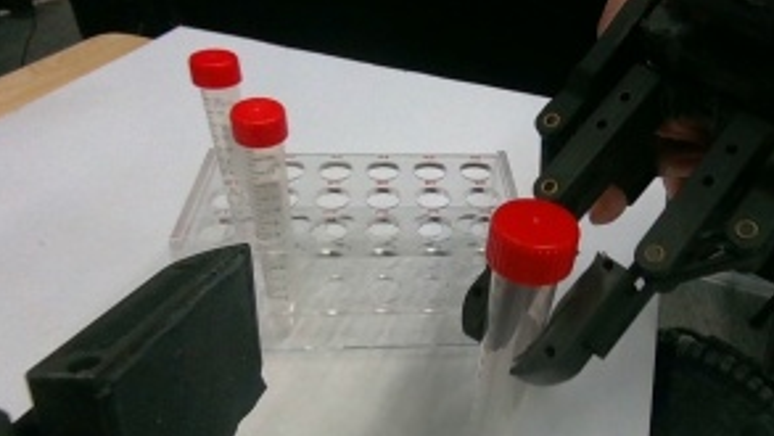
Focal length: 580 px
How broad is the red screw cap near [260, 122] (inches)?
I'd say 0.7 in.
